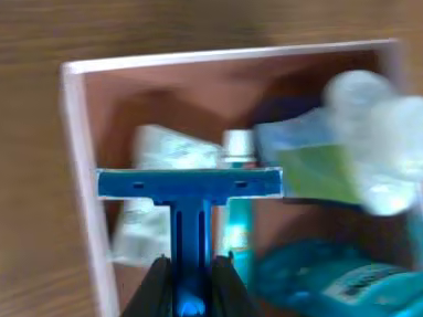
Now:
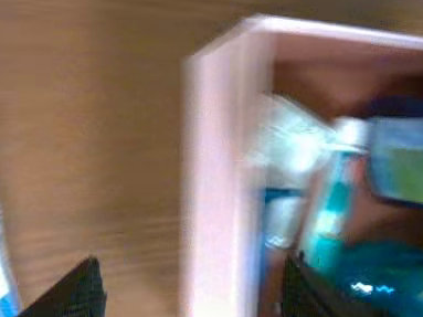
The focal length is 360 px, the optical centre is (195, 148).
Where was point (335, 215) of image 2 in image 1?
[238, 228]
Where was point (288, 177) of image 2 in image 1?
hidden
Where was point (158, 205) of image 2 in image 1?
[54, 261]
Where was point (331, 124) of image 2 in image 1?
[219, 139]
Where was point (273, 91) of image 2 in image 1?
[152, 120]
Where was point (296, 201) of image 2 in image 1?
hidden
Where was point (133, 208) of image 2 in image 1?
[26, 270]
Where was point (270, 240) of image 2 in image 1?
hidden
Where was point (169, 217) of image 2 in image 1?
[68, 270]
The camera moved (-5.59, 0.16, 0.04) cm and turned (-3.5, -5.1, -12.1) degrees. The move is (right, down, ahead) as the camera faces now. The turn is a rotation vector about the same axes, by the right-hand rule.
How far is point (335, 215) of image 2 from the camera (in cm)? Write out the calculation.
Match in image 1: (238, 228)
Lens distortion: small
Without the rotation = (238, 228) rotated by (3.5, 5.1, 12.1) degrees = (254, 217)
Parallax in x = 254 - 335 = -81 px
Pixels from centre = 254 - 195 = 59 px
Depth = (focal length * move right - pixels from centre * move ahead) / parallax = (360 * (-5.59) - 59 * 0.04) / (-81) = (-2012.4 - 2.36) / (-81) = -2014.76 / (-81) = 24.9 cm
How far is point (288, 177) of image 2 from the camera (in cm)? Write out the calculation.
Match in image 1: hidden, so can't triangulate
Depth by eye ~ 22.3 cm
